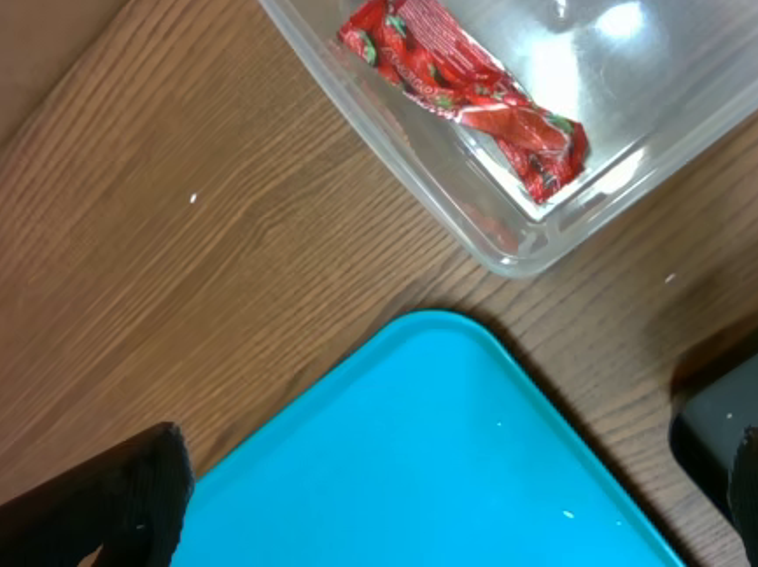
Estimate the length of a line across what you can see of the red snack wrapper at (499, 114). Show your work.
Physical span ~ 13.1 cm
Edges: (367, 2), (572, 177)
Apparent span = sqrt((572 - 367)**2 + (177 - 2)**2) = 270 px
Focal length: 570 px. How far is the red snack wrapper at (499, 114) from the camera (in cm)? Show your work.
Depth = focal length * physical span / apparent span = 570 * 13.1 / 270 = 27.7 cm
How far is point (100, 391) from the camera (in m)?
0.409
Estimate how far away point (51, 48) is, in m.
0.351
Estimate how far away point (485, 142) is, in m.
0.313
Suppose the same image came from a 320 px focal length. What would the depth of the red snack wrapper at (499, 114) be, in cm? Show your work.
Depth = focal length * physical span / apparent span = 320 * 13.1 / 270 = 15.5 cm
